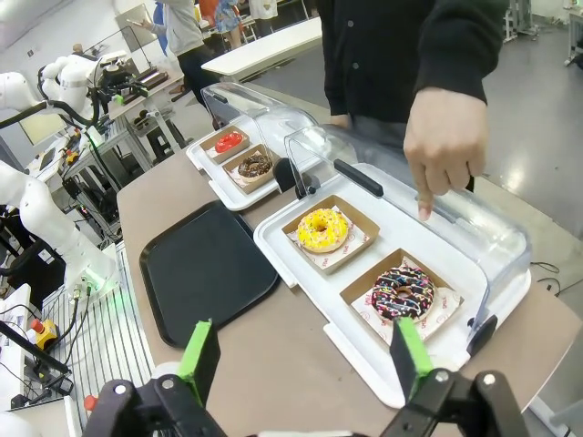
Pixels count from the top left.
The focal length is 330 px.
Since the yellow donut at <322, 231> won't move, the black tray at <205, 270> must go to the right in the image to meet it.
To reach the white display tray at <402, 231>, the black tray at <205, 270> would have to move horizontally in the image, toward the right.
